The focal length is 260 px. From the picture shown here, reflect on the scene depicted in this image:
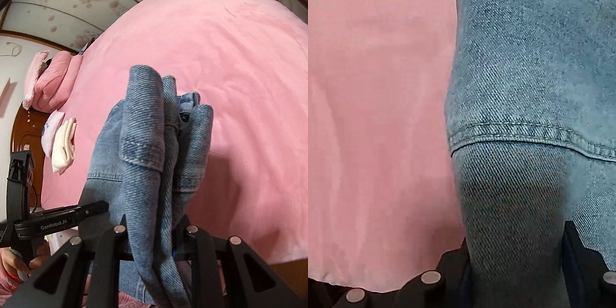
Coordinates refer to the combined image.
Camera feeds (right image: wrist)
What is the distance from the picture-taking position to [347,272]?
28.7cm

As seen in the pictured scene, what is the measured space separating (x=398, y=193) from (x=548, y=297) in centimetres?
20.1

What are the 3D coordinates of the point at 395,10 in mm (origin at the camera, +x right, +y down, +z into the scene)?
(-87, -167, 266)

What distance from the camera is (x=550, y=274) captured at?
0.105 metres

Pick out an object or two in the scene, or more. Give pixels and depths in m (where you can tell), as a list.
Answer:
- blue denim garment [602,70]
- pink bed [331,70]: 0.275 m

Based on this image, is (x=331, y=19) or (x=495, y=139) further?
(x=331, y=19)

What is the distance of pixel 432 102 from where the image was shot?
264 mm

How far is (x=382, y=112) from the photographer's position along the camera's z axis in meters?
0.270

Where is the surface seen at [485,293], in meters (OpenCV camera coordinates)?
(0.008, 0.061, 0.100)

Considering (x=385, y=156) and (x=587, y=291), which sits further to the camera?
(x=385, y=156)

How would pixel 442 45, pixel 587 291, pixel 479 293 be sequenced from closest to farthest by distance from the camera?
pixel 587 291 < pixel 479 293 < pixel 442 45

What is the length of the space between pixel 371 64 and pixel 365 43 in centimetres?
2.9

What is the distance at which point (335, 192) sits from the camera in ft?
0.916

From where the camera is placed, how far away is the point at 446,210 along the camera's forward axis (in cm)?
26.7

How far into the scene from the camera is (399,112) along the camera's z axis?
26.8 cm

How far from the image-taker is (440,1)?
0.260m

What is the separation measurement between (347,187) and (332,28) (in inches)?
7.84
